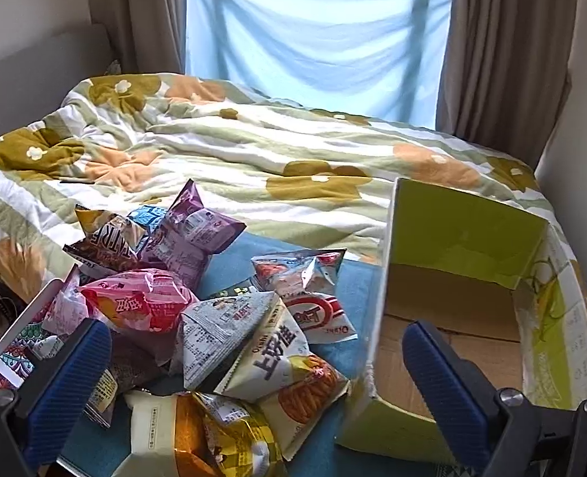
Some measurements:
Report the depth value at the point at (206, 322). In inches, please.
roughly 12 inches
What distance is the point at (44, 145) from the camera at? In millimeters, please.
roughly 885 millimeters
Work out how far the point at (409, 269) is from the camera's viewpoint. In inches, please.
roughly 18 inches
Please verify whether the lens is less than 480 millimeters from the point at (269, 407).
yes
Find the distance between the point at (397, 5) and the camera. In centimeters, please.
roughly 119 centimeters
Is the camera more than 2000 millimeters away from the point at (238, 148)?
no
